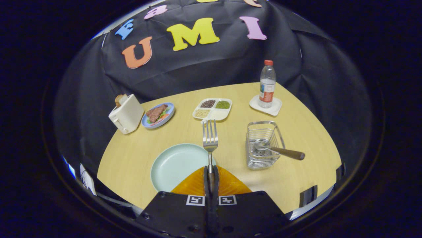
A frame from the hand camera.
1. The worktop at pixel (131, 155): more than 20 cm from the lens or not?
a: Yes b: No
a
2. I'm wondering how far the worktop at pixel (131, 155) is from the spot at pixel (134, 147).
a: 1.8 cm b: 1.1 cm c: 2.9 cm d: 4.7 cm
d
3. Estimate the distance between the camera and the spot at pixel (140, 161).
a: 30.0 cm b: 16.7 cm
a
